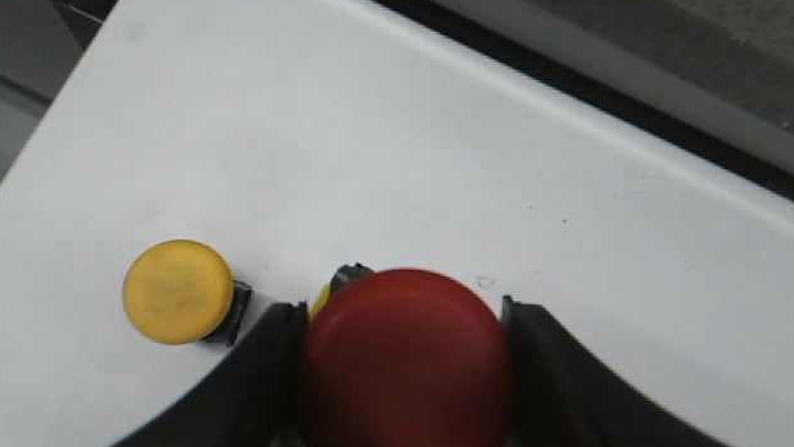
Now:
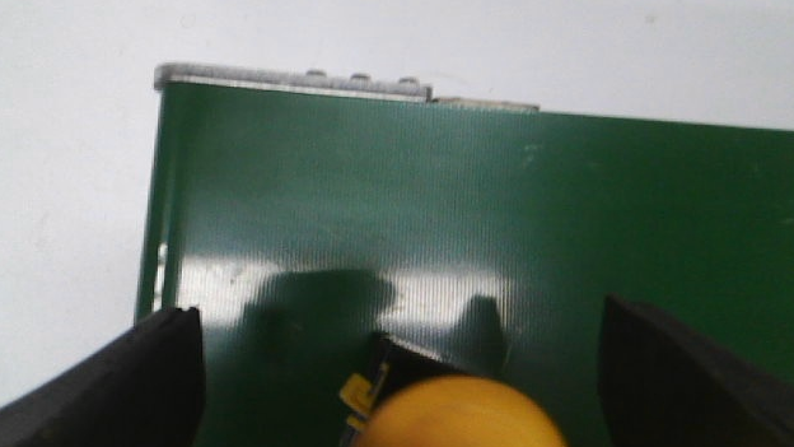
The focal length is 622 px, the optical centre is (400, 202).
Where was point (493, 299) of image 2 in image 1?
out of view
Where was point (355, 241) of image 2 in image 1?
out of view
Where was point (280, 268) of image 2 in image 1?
out of view
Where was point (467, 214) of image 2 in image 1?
out of view
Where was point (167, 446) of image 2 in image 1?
on the gripper
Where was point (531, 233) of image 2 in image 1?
out of view
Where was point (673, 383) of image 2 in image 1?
on the gripper
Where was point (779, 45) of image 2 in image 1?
out of view
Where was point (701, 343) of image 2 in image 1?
on the gripper
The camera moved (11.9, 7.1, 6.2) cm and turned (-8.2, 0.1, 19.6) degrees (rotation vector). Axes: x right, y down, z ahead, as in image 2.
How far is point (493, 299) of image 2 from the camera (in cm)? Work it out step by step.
In image 1: out of view, so can't triangulate
Estimated depth ≈ 17.8 cm
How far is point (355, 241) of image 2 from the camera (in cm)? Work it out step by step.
In image 1: out of view, so can't triangulate
Estimated depth ≈ 17.7 cm
